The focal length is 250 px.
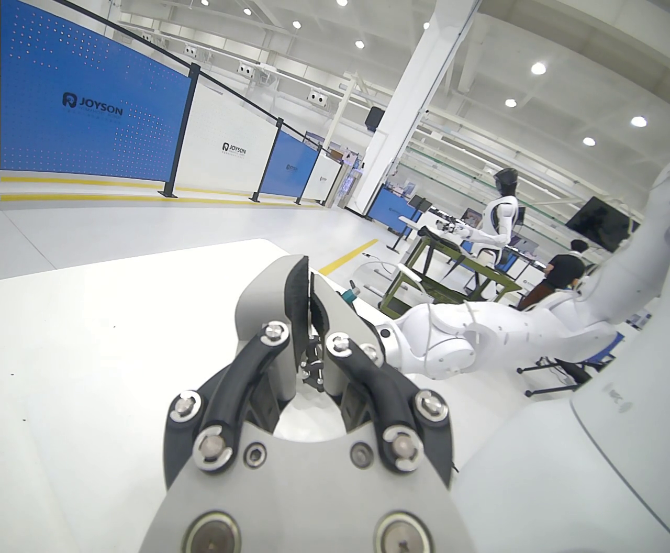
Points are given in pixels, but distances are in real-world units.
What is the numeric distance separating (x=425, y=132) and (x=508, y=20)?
2.777 meters

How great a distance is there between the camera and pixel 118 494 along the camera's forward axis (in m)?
0.198

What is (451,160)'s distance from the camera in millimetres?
5445

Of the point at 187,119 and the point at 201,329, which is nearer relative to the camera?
the point at 201,329

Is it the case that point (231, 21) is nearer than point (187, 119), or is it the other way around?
point (187, 119)

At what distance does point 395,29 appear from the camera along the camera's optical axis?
151.85 inches

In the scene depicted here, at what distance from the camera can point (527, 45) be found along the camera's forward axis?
2.933m

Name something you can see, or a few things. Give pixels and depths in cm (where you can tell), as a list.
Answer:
- green workbench (450, 273)
- white pillar (413, 104): 323.0 cm

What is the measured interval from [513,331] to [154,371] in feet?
1.654

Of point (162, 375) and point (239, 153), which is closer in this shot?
point (162, 375)

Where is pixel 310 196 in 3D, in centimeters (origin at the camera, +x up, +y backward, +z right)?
(170.1, -508.8, -14.8)

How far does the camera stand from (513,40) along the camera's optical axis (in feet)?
9.743

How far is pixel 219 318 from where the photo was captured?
17.59 inches

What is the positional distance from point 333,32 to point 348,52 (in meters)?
0.473

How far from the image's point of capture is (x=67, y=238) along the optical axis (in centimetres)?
127.4

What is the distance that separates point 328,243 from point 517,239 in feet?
15.992

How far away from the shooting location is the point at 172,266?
0.510 m

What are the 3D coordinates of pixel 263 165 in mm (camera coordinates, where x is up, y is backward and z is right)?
(1577, -3419, -742)
